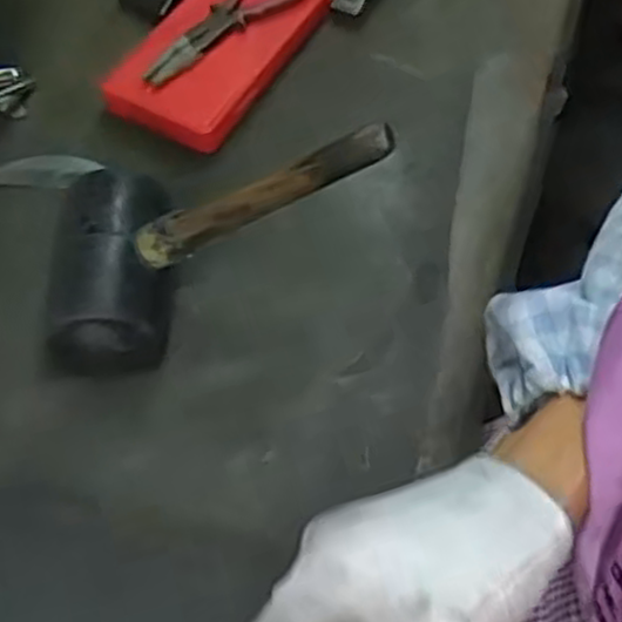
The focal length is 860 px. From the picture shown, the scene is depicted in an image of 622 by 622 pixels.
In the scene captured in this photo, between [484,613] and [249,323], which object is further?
[249,323]

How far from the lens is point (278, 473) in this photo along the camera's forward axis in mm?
521

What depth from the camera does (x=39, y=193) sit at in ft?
2.048

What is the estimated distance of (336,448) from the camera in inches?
21.02

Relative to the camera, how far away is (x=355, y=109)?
681mm

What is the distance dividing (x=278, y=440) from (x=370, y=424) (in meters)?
0.058

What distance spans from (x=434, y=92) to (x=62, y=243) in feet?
1.125

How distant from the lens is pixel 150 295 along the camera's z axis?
0.573m

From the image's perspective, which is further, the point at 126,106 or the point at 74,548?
the point at 126,106

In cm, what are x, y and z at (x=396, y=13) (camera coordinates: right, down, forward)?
(7.5, -26.3, 73.7)

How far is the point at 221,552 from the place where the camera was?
495 mm

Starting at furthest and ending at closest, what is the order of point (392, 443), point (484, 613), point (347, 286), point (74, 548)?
point (347, 286), point (392, 443), point (74, 548), point (484, 613)

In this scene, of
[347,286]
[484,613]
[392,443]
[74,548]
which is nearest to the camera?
[484,613]

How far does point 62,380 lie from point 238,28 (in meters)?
0.306

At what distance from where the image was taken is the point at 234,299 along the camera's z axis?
1.912 feet

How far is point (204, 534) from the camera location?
49.9cm

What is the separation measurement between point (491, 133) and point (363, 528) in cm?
42.8

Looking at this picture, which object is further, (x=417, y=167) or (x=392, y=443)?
(x=417, y=167)

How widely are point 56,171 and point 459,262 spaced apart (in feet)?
0.975

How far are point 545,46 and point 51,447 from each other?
21.08 inches

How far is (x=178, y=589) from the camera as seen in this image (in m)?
0.484

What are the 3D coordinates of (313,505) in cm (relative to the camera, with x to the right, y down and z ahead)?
(0.3, 11.0, 51.5)

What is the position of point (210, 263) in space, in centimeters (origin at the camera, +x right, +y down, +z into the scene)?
(-6.8, -3.3, 59.5)
